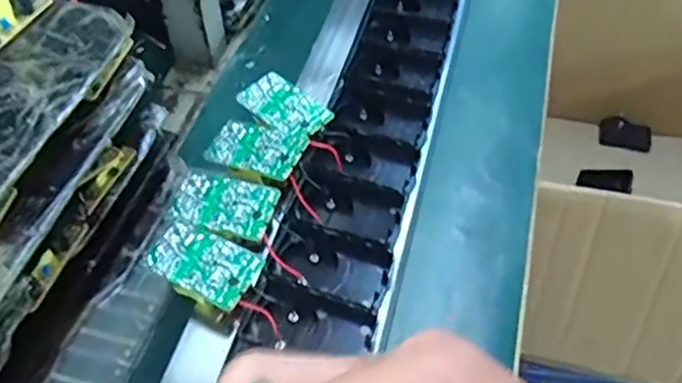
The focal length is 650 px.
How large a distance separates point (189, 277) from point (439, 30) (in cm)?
29.9

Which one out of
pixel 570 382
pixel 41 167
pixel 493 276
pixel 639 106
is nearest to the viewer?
pixel 41 167

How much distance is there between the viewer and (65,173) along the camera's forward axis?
365 millimetres

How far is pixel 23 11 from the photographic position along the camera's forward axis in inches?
16.00

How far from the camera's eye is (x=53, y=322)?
42.2cm

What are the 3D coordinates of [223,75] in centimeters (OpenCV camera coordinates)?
(-10.9, -10.7, 60.5)

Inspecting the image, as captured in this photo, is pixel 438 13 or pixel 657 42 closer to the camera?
pixel 438 13

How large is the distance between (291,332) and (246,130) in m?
0.143

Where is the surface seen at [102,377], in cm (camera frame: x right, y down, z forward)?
(-15.2, 11.8, 41.4)

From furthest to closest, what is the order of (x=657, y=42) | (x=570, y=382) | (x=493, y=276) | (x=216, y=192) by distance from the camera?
(x=657, y=42), (x=570, y=382), (x=493, y=276), (x=216, y=192)

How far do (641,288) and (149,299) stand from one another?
438mm

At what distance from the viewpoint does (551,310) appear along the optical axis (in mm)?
639

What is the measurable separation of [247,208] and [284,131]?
2.64 inches

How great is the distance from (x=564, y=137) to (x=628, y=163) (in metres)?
0.094

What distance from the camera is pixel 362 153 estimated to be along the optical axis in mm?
464

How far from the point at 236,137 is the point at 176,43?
20.0cm

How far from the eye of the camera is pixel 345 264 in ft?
1.326

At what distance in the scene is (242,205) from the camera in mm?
400

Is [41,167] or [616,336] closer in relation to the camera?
[41,167]

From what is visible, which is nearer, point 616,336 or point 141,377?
point 141,377

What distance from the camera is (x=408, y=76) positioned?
50.7cm

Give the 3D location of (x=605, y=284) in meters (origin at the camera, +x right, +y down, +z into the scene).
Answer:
(0.248, 0.087, 0.611)

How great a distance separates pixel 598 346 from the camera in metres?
0.641
